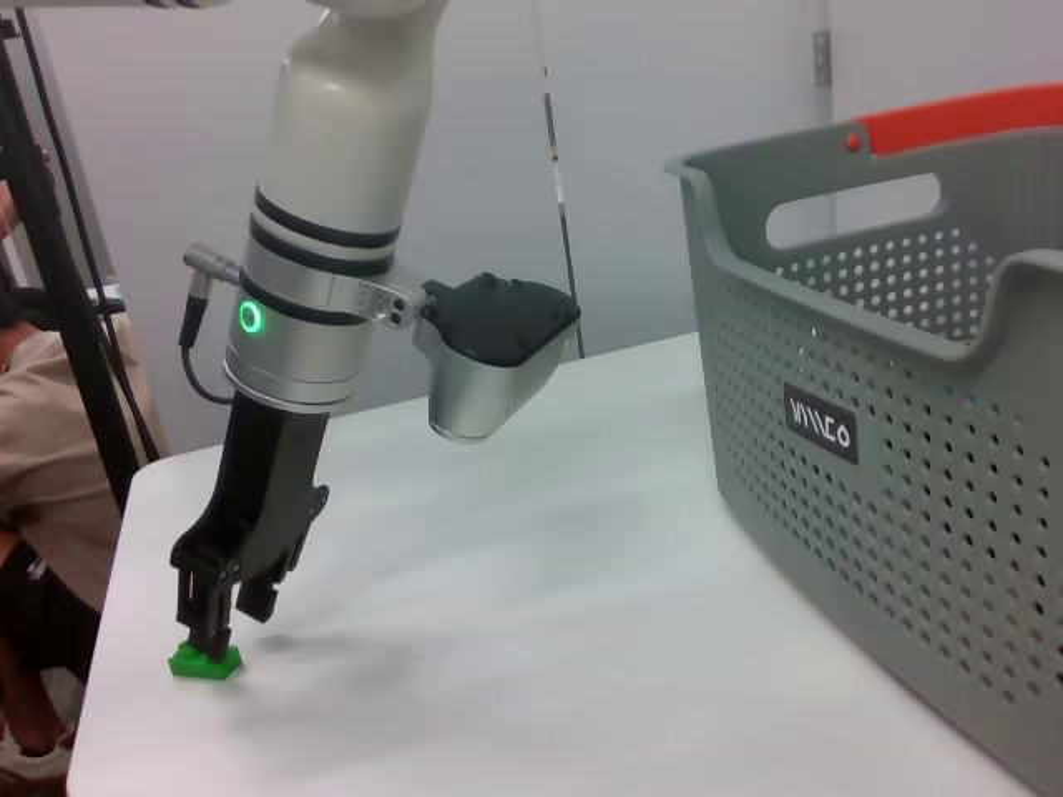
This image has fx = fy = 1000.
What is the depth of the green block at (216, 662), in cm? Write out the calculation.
Physical span ≈ 3.5 cm
Edge pixels: (170, 658), (241, 665)
Span in pixels = sqrt((241 - 170)^2 + (665 - 658)^2) = 71 px
Depth = focal length * physical span / span in pixels = 1000 * 3.5 / 71 = 49.3 cm
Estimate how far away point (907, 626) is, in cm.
39.8
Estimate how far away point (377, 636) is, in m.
0.513
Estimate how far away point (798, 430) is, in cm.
44.4
